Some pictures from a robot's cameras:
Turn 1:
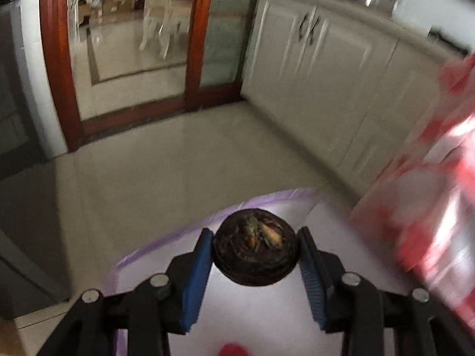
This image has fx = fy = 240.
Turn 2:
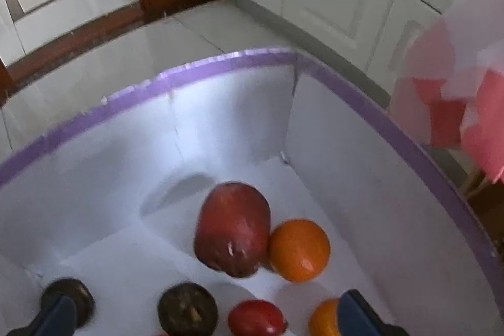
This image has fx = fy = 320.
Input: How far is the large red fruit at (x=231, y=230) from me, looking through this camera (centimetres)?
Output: Approximately 21.3 cm.
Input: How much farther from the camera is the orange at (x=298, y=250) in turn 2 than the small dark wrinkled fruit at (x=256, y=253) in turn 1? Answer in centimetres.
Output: 11.3 cm.
